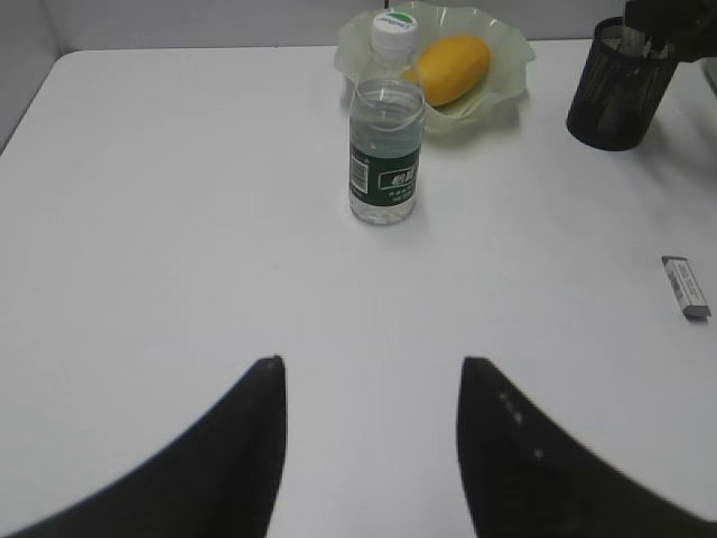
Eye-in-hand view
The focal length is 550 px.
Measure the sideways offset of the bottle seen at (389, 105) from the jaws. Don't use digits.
two centimetres to the right
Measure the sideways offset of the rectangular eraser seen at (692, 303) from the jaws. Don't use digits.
twenty-five centimetres to the right
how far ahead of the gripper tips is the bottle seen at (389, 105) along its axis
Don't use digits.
thirty-two centimetres
